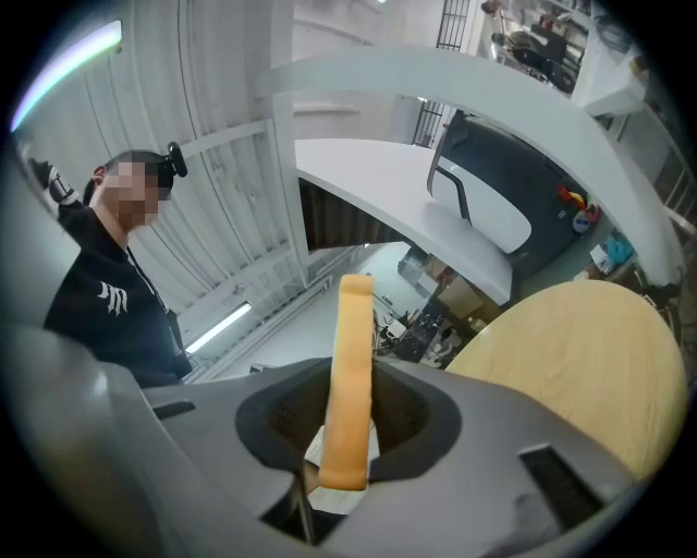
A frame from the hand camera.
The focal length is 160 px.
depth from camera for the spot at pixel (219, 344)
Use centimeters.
About 236.4 cm

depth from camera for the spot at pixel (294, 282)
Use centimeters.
About 296.1 cm

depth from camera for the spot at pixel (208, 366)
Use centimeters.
About 211.0 cm

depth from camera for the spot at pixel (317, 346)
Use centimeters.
About 292.5 cm

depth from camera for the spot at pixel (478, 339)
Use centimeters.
About 36.4 cm

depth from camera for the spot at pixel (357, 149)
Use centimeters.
About 195.8 cm

